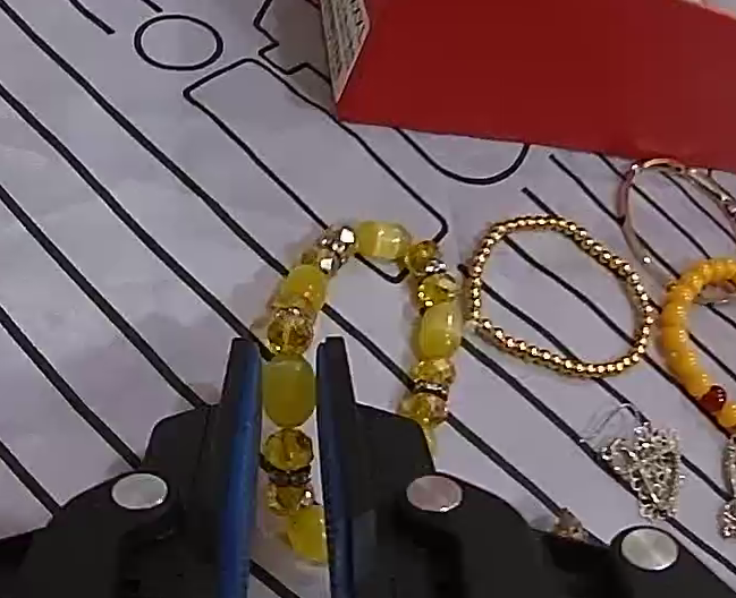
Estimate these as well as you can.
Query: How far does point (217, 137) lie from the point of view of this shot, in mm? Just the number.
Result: 173
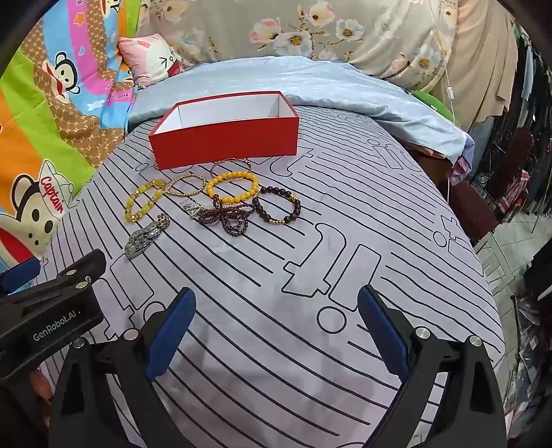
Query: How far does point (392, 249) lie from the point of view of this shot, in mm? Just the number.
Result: 215
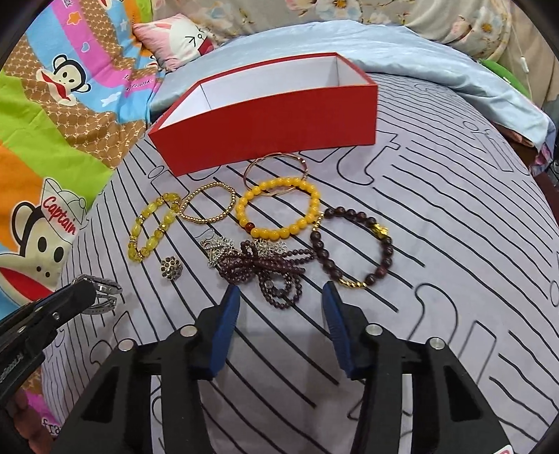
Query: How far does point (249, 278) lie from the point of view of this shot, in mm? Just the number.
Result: 147
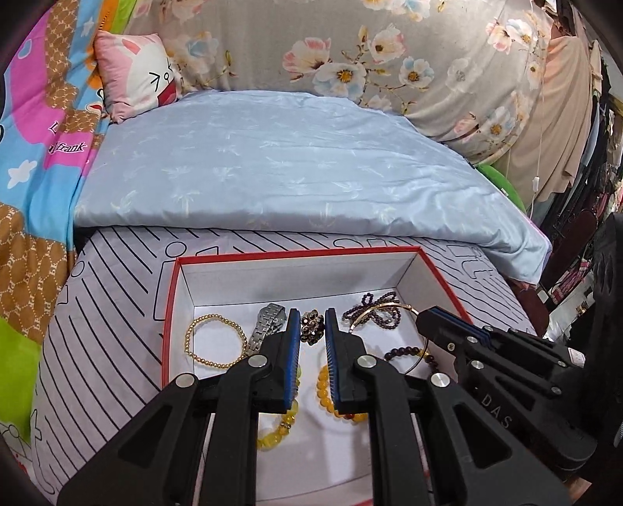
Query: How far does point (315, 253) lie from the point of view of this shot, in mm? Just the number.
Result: 197
